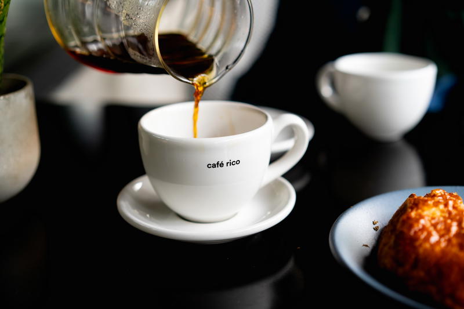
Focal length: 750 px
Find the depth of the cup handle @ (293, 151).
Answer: That's 58.4 cm.
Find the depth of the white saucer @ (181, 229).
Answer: That's 55.0 cm.
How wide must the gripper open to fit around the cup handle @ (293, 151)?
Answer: Best guess: 2.7 cm.
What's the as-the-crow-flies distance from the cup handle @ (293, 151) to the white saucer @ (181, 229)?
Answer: ~10.8 cm
